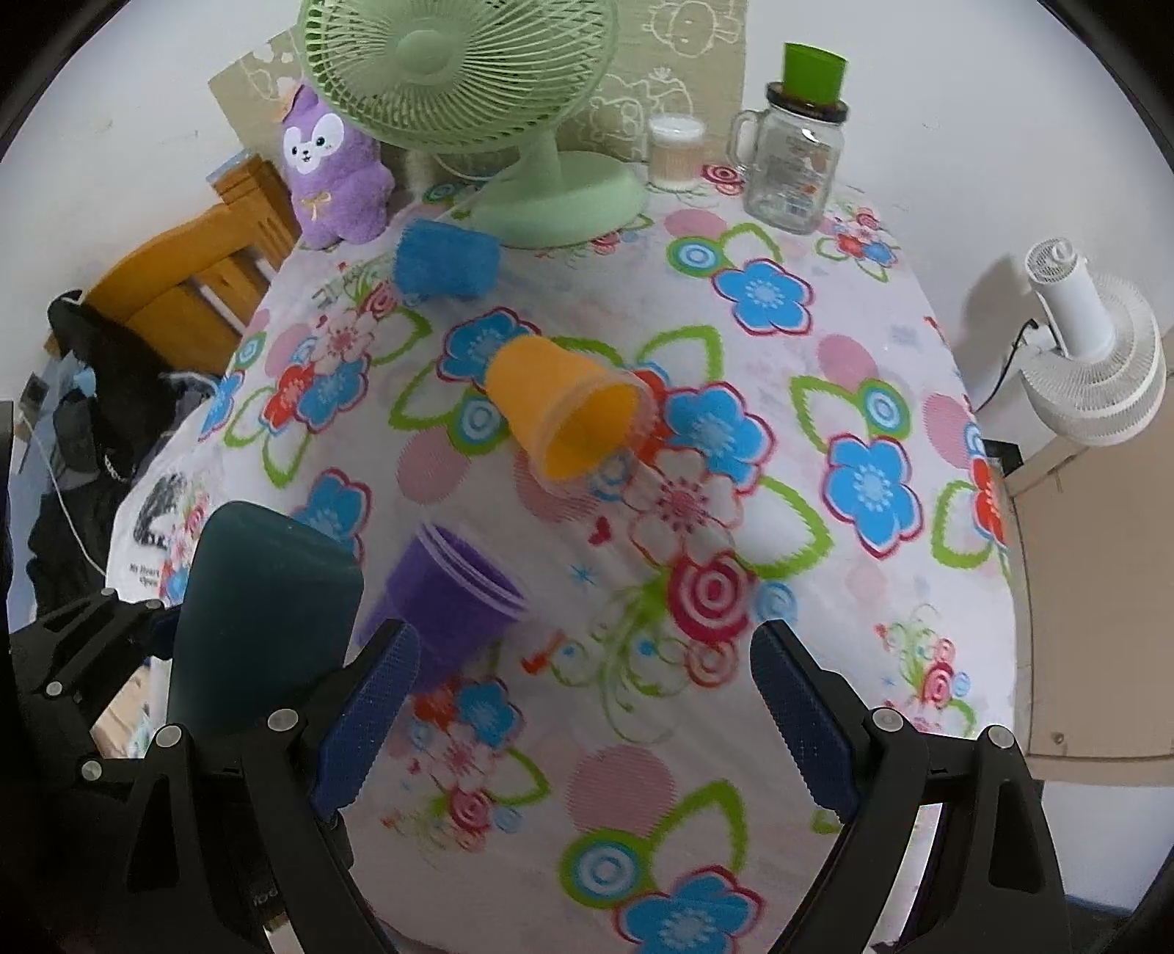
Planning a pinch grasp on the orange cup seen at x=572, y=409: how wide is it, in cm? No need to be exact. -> 6 cm, roughly.
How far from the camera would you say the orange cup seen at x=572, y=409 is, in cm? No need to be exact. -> Looks like 21 cm.
